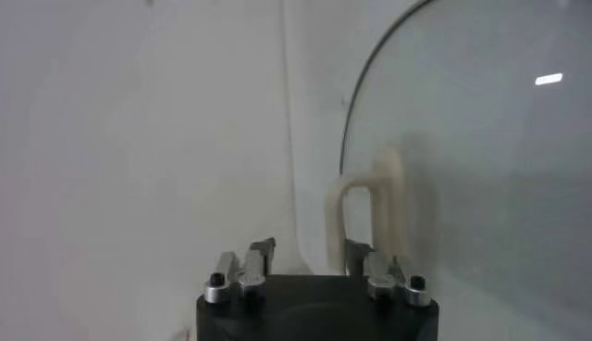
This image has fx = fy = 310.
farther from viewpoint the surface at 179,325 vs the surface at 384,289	The surface at 179,325
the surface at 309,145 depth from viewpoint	47.2 cm
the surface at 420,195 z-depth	23.3 cm
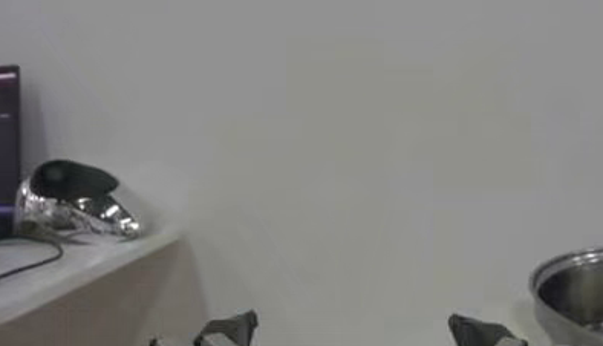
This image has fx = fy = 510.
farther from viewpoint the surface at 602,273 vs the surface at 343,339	The surface at 343,339
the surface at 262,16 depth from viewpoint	73.8 cm
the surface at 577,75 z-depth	62.3 cm
